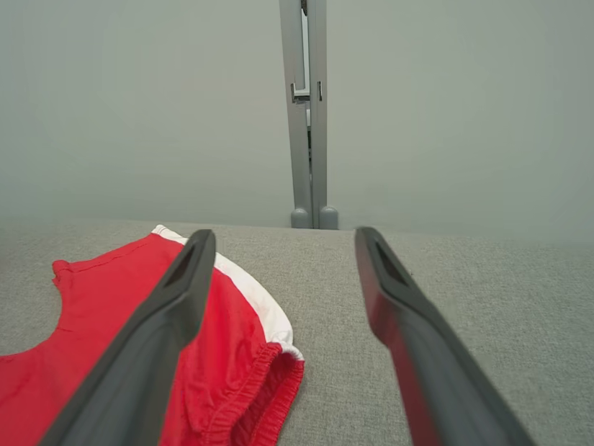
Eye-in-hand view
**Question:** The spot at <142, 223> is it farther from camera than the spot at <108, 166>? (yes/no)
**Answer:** No.

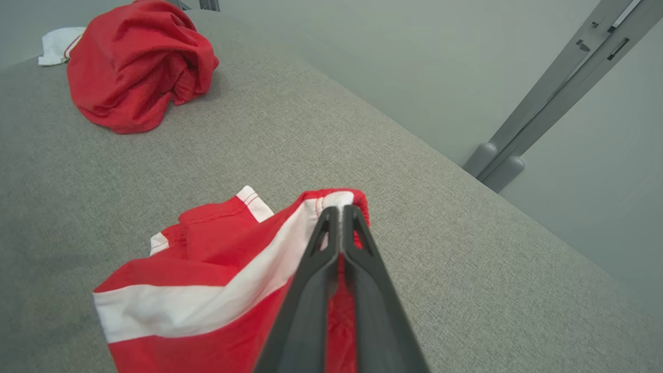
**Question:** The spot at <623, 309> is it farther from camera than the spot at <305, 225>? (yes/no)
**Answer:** Yes.

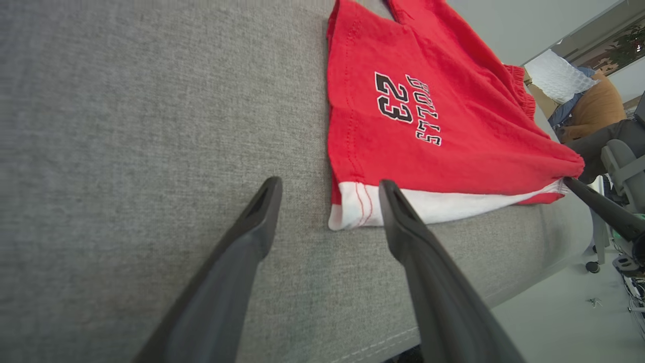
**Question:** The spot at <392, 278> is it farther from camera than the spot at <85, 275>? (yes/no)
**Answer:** Yes.

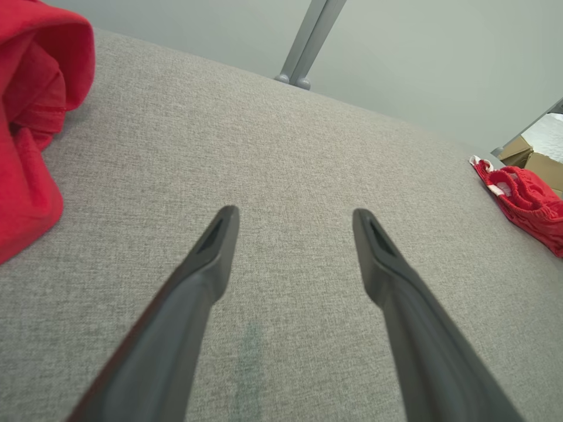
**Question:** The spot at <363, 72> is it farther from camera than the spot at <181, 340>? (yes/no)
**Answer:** Yes.

